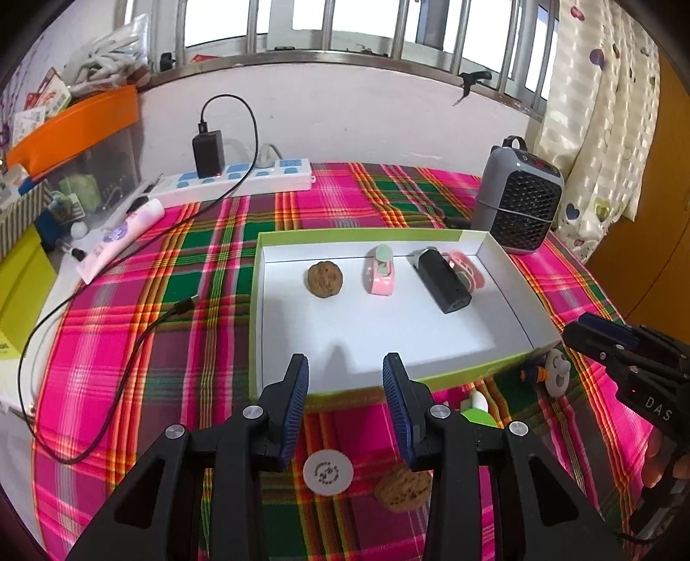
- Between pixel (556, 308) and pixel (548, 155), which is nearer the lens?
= pixel (556, 308)
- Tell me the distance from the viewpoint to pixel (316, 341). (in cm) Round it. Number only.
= 19
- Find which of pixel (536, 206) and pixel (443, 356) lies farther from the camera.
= pixel (536, 206)
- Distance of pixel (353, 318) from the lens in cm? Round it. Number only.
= 21
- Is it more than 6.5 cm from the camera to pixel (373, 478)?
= yes
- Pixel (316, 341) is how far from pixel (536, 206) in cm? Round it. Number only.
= 29
